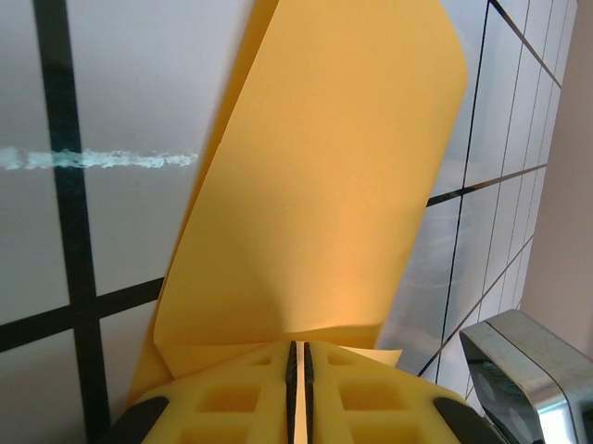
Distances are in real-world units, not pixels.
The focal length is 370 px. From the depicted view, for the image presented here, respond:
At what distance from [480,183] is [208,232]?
0.701 feet

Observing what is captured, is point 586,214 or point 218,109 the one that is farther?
point 586,214

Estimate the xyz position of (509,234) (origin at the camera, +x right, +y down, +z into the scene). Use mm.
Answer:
(209, 10, 354)

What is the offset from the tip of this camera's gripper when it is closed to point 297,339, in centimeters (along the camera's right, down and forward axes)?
(-0.1, -0.2, 0.8)

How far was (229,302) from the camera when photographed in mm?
80

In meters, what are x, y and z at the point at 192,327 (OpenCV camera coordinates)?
(-0.021, 0.021, 0.074)

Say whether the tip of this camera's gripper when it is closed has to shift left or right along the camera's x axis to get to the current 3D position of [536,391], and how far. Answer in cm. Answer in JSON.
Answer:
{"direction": "right", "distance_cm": 6.7}

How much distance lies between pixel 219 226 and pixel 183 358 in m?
0.028

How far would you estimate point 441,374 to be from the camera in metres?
0.244

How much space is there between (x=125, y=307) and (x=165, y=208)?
18mm

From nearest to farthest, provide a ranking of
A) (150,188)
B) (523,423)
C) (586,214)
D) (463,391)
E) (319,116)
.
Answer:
(150,188)
(319,116)
(523,423)
(463,391)
(586,214)

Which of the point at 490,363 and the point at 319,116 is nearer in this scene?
the point at 319,116

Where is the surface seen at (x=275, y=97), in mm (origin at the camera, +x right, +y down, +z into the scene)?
(-4, -28, 80)

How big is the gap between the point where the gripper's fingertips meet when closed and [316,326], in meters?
0.015

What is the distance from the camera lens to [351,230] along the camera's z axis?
4.43 inches

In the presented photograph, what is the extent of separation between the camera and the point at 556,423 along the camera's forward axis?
0.334ft

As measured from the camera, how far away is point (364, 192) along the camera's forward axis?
0.375ft

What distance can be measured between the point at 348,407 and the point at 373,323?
0.232 feet

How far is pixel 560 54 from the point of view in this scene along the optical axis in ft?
1.361

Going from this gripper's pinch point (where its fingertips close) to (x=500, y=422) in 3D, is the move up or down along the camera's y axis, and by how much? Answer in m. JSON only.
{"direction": "down", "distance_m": 0.040}

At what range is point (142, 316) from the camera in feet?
0.215

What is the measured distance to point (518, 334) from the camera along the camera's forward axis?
0.123 metres

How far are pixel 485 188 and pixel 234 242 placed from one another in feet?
0.733

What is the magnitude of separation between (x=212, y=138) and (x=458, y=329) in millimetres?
246

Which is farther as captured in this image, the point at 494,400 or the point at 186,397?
the point at 494,400

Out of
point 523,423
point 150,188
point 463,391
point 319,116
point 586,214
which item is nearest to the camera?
point 150,188

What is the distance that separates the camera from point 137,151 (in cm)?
6.0
